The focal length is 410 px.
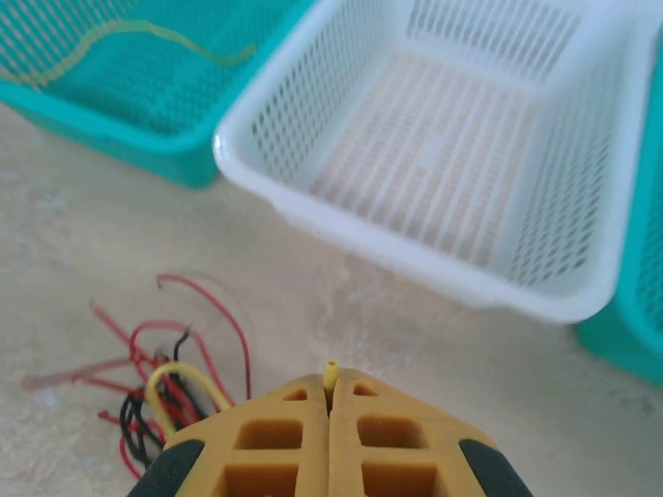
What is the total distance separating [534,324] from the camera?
0.331 m

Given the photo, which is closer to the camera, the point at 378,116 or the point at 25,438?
the point at 25,438

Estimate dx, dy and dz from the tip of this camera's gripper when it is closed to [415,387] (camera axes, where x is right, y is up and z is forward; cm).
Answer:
(6.4, -7.2, 21.0)

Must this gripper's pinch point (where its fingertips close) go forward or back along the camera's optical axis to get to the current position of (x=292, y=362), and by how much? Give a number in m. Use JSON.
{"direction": "forward", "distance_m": 0.214}

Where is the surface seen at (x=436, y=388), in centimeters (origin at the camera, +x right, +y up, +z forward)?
(8.1, -10.7, 30.4)

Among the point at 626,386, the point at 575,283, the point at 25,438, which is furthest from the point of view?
the point at 626,386

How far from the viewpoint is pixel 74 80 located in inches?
16.43

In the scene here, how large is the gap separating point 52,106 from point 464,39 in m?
0.400

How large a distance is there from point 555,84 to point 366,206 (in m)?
0.255

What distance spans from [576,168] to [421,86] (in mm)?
189

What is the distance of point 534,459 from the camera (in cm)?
28.6

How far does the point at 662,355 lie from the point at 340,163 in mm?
276

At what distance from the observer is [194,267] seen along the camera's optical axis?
0.338 meters

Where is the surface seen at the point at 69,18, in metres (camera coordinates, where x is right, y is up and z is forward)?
(-0.259, 0.228, 0.405)

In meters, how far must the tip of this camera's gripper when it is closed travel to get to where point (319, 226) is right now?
0.160

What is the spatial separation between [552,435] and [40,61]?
1.811 feet

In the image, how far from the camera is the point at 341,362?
1.016 ft

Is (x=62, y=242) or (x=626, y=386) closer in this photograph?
(x=626, y=386)

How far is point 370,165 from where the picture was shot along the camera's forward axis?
0.389 meters

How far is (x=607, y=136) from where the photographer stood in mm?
308

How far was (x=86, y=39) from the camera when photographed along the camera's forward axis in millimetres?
425

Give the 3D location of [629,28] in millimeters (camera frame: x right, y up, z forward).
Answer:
(268, 194, 361)

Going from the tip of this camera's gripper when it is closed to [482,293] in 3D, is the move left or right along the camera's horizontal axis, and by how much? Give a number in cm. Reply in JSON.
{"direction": "right", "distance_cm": 8.6}

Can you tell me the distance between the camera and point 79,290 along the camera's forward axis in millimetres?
324

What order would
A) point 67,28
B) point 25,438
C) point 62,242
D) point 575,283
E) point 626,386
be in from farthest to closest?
point 67,28 → point 62,242 → point 626,386 → point 25,438 → point 575,283

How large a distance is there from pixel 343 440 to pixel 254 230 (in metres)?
0.304
